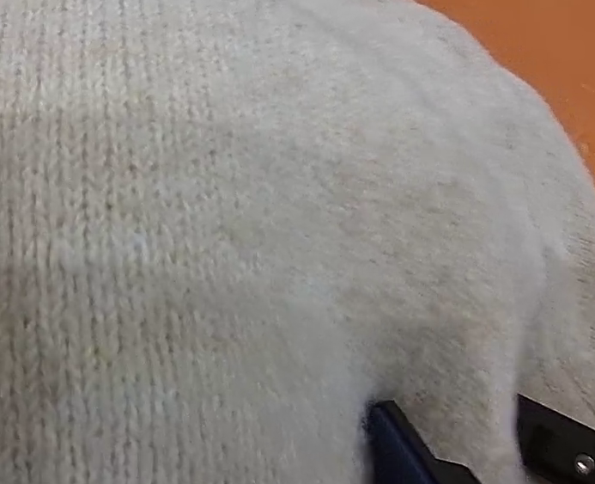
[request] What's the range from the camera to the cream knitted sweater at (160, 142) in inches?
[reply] 3.6 inches.
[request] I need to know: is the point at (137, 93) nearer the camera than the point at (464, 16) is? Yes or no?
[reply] Yes.
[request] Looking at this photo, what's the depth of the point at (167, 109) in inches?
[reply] 3.8 inches.
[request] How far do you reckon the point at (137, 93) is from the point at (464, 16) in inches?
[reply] 12.4 inches.
